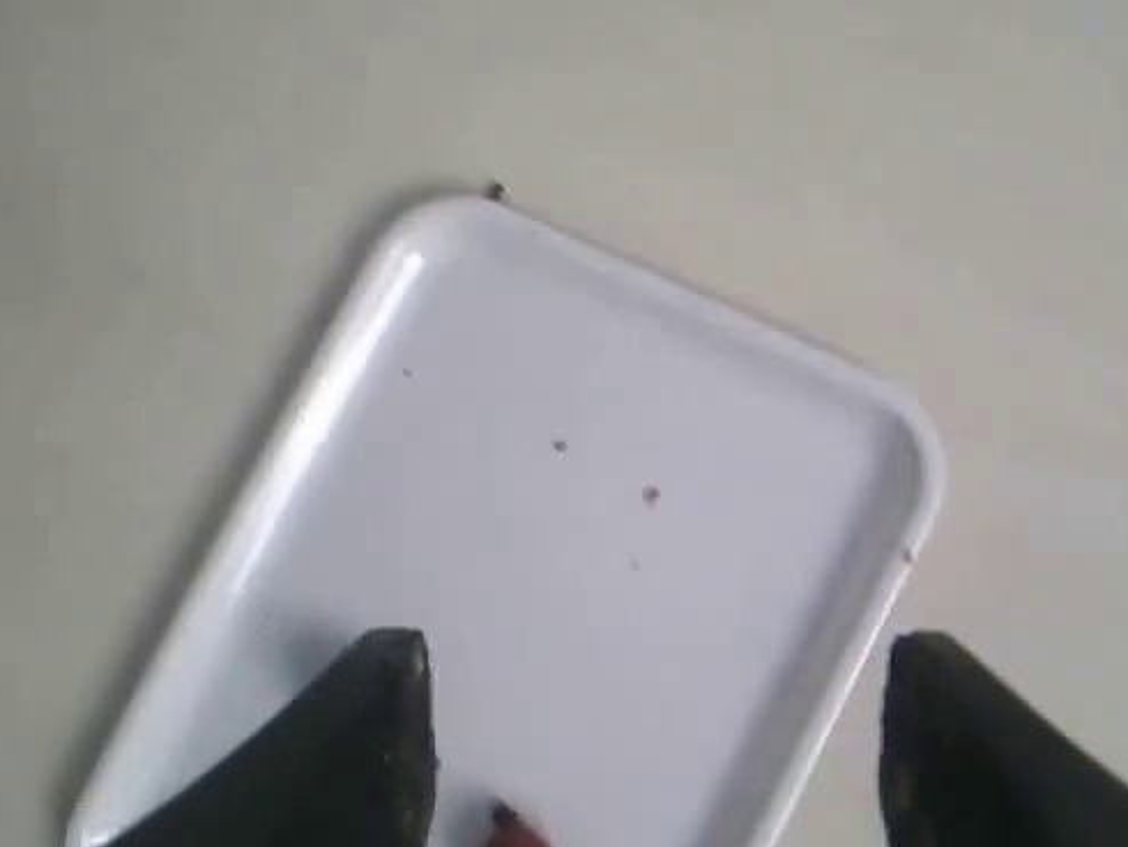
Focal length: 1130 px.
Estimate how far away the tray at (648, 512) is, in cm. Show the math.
Physical size ≈ 19.4 cm
Opposite edges: (239, 500), (803, 779)
Size in the image = √((803 − 239)² + (779 − 500)²) = 629 px
Depth = focal length × physical size ÷ size in the image = 1130 × 19.4 ÷ 629 = 34.9 cm
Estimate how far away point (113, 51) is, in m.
0.411
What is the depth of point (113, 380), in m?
0.390
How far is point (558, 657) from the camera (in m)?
0.342
